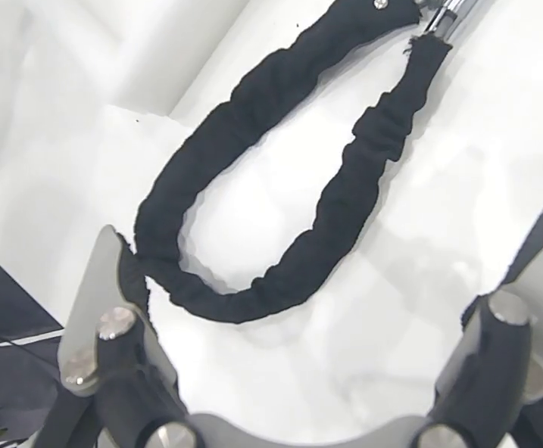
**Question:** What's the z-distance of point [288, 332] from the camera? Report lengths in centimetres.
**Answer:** 25.1

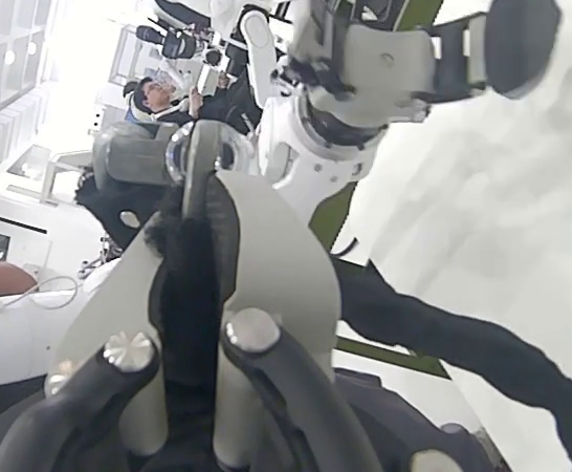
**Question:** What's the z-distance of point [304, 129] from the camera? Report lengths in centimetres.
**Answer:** 39.0

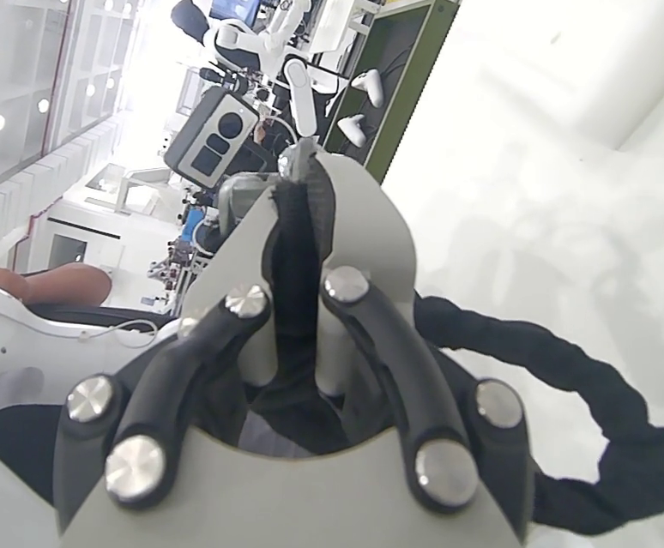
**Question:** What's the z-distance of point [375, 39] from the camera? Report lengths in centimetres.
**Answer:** 92.6

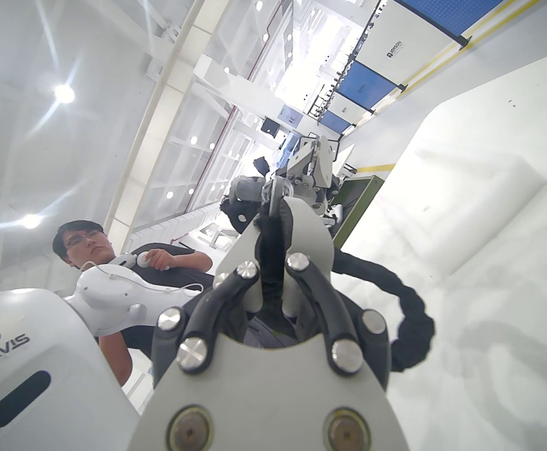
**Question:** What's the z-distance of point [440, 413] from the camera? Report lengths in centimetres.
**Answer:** 18.6

